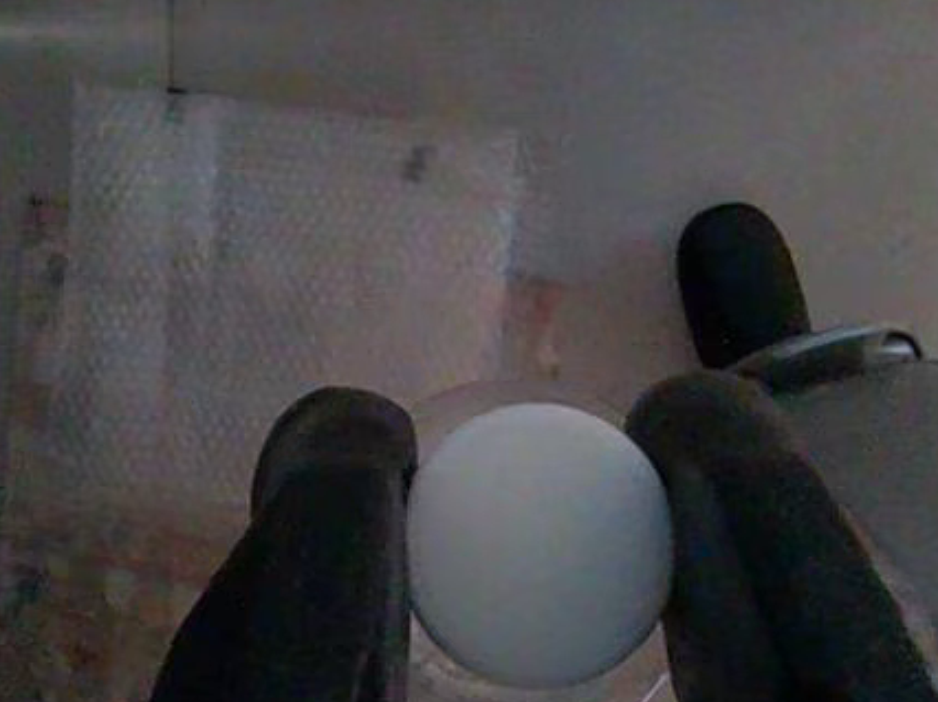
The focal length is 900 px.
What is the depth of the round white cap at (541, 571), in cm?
8.6
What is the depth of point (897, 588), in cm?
6.4
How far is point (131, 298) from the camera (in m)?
0.62
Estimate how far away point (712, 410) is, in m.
0.09
